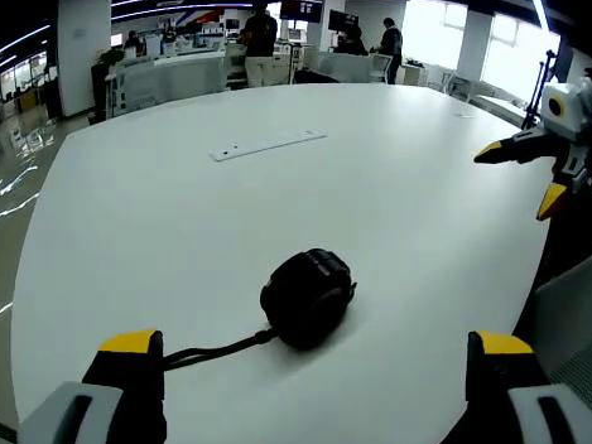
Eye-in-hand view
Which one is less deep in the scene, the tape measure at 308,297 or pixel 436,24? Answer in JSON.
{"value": "tape measure at 308,297"}
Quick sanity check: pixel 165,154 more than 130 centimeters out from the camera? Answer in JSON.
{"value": false}
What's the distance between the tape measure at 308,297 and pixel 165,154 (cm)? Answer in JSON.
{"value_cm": 50.6}
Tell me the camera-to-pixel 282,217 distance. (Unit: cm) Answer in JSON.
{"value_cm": 39.9}
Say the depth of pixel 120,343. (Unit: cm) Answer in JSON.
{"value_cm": 8.2}
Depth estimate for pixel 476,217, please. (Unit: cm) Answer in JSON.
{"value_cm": 42.2}
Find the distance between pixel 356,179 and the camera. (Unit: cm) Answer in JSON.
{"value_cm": 49.5}
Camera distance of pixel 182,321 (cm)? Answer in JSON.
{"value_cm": 25.8}
